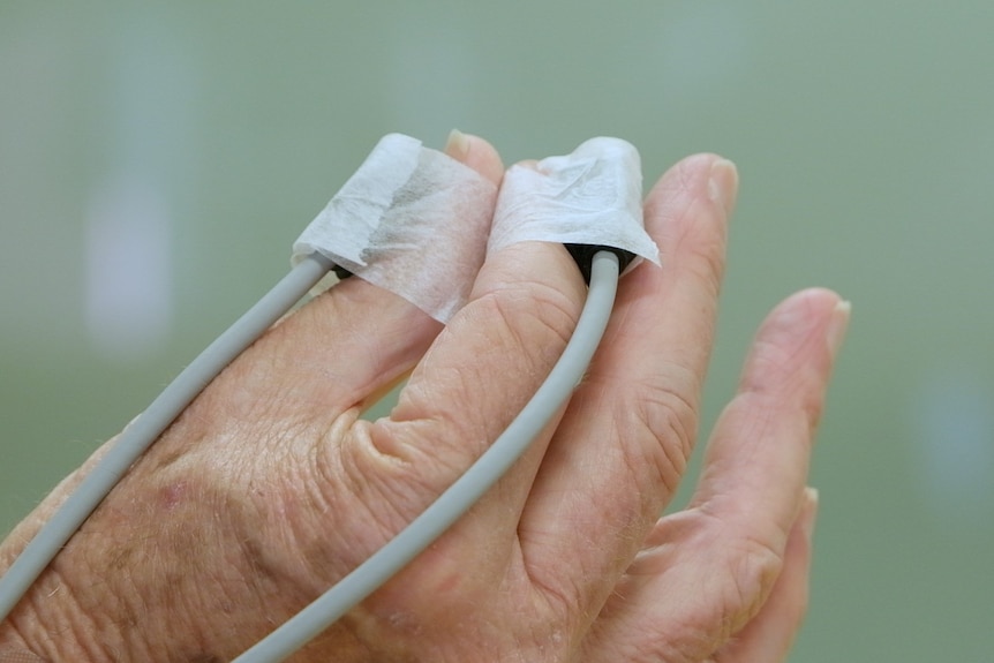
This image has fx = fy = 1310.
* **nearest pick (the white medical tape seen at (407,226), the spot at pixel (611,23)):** the white medical tape seen at (407,226)
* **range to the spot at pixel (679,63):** 0.33m
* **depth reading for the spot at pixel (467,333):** 0.21m
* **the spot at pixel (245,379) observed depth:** 0.22m
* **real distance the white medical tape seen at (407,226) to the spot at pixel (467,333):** 0.03m
